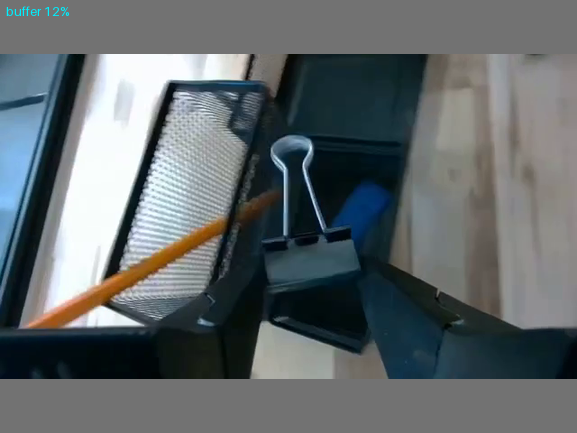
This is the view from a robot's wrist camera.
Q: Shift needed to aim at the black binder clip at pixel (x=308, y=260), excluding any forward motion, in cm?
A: Adjust 0.4 cm left and 0.8 cm up.
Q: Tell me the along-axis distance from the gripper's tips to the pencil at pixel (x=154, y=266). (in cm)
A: 0.7 cm or so.
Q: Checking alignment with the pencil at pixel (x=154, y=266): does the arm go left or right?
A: That's left.
